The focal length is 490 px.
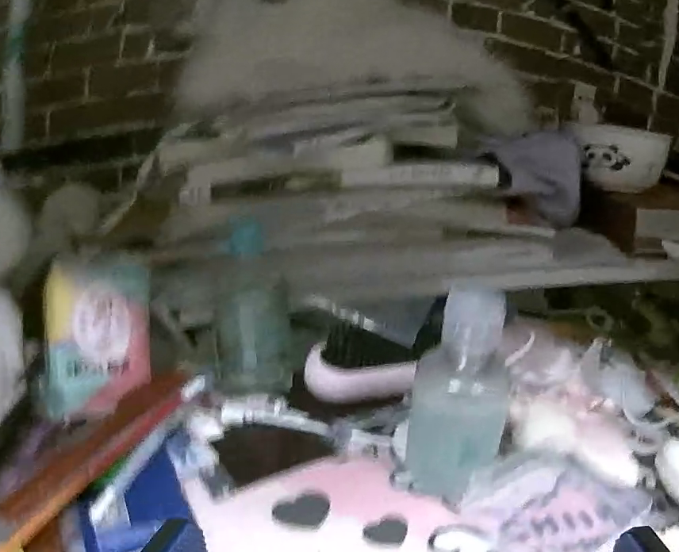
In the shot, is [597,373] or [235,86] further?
[235,86]

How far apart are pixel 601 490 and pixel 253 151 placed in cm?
34.5

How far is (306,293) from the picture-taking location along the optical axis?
0.335 meters

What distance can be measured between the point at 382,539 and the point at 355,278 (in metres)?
0.182

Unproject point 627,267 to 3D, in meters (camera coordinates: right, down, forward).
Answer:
(0.229, -0.017, 0.346)

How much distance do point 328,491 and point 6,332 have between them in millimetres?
197

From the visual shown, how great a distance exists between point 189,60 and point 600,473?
481 mm

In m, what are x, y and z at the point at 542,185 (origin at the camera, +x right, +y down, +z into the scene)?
(0.172, -0.085, 0.395)

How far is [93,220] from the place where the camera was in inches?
16.17

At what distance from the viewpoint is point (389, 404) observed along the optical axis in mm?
303

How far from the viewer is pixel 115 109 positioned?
602 millimetres

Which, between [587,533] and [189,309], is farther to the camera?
[189,309]

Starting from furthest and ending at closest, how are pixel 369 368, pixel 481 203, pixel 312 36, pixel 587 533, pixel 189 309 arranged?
pixel 312 36 > pixel 481 203 > pixel 189 309 > pixel 369 368 > pixel 587 533

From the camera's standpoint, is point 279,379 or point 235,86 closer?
point 279,379

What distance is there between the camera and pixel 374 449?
26.3cm

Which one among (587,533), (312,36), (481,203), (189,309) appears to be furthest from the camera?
(312,36)

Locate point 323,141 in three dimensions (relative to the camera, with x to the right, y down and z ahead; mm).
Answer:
(-14, -101, 358)

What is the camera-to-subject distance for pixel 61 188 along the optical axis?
433 mm

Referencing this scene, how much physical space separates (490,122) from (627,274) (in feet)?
0.717

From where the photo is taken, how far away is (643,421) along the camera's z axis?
28.7cm

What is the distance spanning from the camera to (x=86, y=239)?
0.392m

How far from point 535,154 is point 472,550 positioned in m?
0.338

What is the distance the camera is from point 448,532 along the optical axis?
20.1 centimetres
